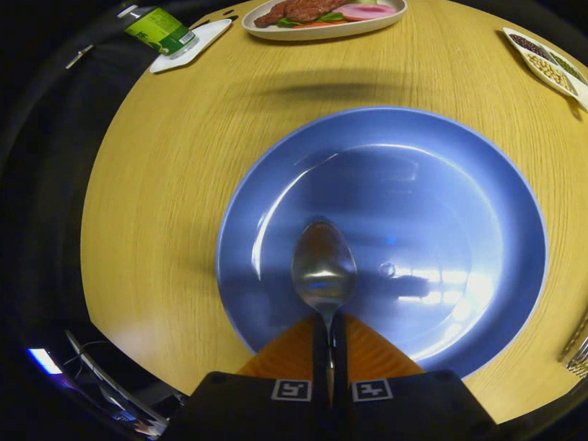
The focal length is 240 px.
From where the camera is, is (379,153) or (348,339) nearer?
(348,339)

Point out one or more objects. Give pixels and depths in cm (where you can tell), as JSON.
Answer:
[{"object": "green can", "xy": [160, 29]}, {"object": "blue plate", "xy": [478, 173], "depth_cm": 11.4}, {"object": "metal spoon", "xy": [323, 267]}]

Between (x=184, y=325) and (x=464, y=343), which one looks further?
(x=184, y=325)

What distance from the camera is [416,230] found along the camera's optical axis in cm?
13.1

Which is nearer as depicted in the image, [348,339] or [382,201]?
[348,339]

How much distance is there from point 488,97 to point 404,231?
16.5cm

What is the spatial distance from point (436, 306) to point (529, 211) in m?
0.093

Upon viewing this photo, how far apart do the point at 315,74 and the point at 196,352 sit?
0.321 m

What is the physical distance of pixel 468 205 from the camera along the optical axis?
0.119m

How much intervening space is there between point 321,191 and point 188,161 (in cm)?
14.1

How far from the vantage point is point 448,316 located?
0.116 meters

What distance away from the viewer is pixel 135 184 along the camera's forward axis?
23.6 cm

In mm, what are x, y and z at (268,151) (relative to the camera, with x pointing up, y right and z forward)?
(48, -17, 139)

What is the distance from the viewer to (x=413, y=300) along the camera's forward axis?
12.7cm

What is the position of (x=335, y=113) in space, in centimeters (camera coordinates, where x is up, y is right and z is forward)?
(7.5, 2.2, 12.9)

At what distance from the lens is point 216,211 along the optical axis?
0.616 ft

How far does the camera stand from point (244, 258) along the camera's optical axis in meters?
0.152

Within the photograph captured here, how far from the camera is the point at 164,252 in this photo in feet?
0.676
